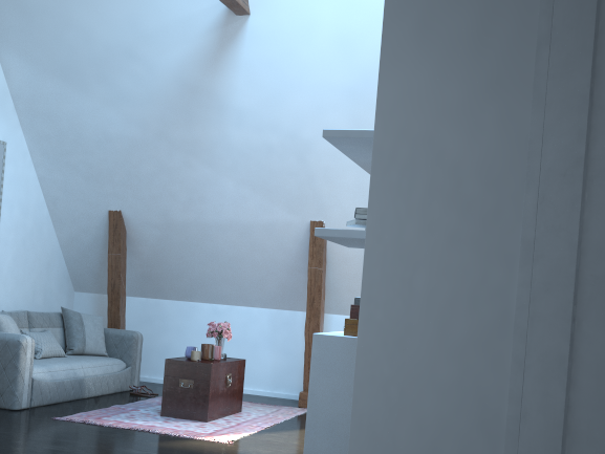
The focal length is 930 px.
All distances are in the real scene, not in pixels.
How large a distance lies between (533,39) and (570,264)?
579 millimetres

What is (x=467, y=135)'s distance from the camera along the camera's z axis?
8.26ft

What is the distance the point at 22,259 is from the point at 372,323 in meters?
7.51

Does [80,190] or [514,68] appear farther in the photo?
[80,190]

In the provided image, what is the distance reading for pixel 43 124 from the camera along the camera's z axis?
9.38 metres

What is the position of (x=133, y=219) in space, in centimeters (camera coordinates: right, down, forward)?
(-180, -8, 984)

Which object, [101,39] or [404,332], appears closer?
[404,332]

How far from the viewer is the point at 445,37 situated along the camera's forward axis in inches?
104

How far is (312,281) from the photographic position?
9.30 metres

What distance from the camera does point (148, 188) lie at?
9.53 metres

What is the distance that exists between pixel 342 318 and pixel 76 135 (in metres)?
3.36

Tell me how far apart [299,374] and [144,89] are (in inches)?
135

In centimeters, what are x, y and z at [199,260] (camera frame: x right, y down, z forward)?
(-111, 36, 995)

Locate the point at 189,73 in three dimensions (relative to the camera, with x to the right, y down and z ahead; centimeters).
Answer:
(-105, -141, 862)

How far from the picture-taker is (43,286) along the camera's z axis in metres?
10.0

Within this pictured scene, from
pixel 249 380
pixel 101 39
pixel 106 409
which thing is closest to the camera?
pixel 106 409

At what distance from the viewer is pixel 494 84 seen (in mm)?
2448

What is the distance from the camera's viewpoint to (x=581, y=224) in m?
2.13

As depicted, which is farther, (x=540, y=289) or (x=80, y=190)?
(x=80, y=190)

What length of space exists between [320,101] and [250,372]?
3.25m

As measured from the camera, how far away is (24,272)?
9.64 meters

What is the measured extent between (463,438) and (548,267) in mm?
508

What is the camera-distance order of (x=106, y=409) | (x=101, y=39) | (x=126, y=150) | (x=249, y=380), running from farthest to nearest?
1. (x=249, y=380)
2. (x=126, y=150)
3. (x=101, y=39)
4. (x=106, y=409)
